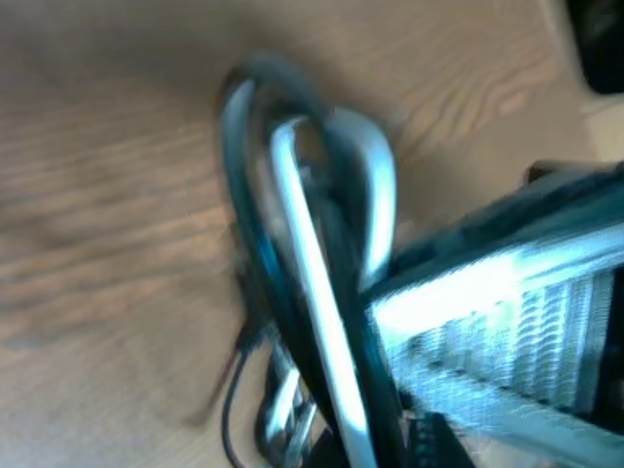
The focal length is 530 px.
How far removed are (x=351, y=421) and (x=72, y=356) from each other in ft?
0.860

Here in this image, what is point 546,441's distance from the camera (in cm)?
9.6

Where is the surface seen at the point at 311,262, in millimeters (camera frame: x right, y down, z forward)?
(0, 5, 86)

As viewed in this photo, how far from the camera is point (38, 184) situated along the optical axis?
1.023 feet

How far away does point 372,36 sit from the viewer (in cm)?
53.0

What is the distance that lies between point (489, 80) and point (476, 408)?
64.4 cm

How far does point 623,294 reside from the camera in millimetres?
95

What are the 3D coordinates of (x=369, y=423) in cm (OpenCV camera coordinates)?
(0.9, 2.9, 7.8)

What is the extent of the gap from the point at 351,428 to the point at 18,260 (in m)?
0.271

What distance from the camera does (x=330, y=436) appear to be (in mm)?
82

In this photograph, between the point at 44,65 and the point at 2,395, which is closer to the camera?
the point at 2,395

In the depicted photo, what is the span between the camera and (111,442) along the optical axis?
298mm

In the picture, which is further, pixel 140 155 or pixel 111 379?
pixel 140 155

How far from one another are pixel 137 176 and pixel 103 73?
6.6 centimetres

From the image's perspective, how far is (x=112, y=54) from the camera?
35.8 cm

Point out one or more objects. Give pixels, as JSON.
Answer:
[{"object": "white cable", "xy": [314, 272]}, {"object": "black cable", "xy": [249, 241]}]

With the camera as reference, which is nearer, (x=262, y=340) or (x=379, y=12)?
(x=262, y=340)

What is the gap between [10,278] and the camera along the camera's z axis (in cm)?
29.2
